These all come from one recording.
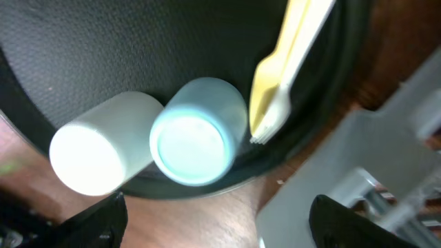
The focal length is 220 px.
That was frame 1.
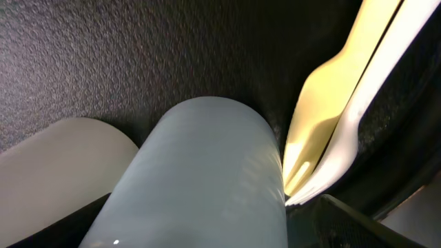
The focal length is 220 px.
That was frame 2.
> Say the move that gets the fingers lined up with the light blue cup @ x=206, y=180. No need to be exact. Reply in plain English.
0 centimeters to the left and 2 centimeters up, then it's aligned.
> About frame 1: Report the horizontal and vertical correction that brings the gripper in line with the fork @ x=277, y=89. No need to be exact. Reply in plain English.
Shift 5 centimeters to the right and 1 centimeter up.
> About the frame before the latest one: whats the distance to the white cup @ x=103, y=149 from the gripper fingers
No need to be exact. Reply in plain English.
About 10 centimeters from the white cup @ x=103, y=149.
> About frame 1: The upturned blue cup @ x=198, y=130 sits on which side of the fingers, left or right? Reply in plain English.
Left for the upturned blue cup @ x=198, y=130.
